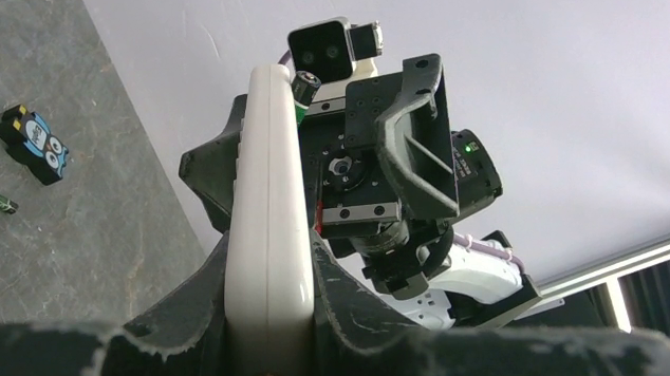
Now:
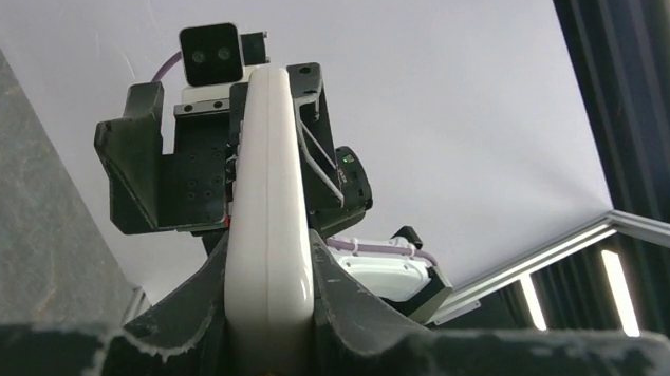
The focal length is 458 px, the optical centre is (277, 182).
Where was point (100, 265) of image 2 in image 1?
[182, 238]
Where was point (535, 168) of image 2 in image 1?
[641, 160]
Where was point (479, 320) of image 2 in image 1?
[562, 319]
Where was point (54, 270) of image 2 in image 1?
[142, 241]
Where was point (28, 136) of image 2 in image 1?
[119, 113]
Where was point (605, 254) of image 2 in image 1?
out of view
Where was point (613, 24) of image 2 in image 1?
out of view
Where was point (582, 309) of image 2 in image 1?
out of view
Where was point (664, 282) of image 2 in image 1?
out of view
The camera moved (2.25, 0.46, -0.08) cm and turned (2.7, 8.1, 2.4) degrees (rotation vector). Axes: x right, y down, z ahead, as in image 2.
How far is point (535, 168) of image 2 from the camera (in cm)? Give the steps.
Same point in image 1: (641, 160)
Lens distortion: small
With the camera's turn undone = (641, 160) rotated by (-2.7, -8.1, -2.4) degrees = (544, 170)
Parallax in x = 544 - 535 = 9 px, too small to triangulate
Estimated depth: about 90.1 cm
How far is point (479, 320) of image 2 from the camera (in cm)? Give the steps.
Same point in image 1: (562, 319)
Lens distortion: small
With the camera's turn undone = (562, 319) rotated by (-2.7, -8.1, -2.4) degrees = (488, 322)
Parallax in x = 488 - 479 = 9 px, too small to triangulate
Estimated depth: about 102.9 cm
